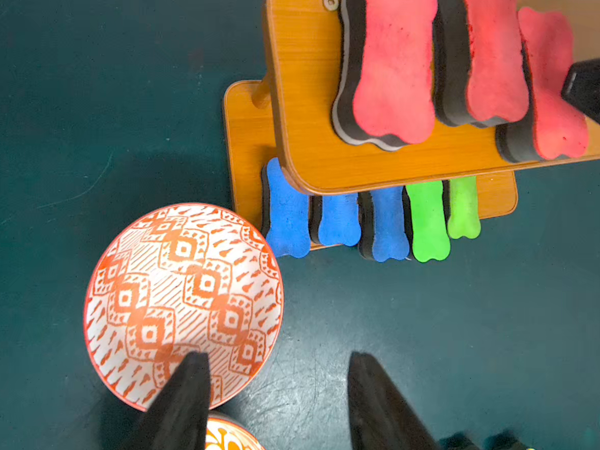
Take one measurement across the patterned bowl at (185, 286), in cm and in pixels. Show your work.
True size ≈ 11.5 cm
Edge pixels: (84, 310), (283, 302)
Size in the image = √((283 − 84)² + (310 − 302)²) = 199 px
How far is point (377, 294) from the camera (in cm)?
30.5
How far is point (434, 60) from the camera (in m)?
0.16
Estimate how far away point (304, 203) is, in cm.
25.9
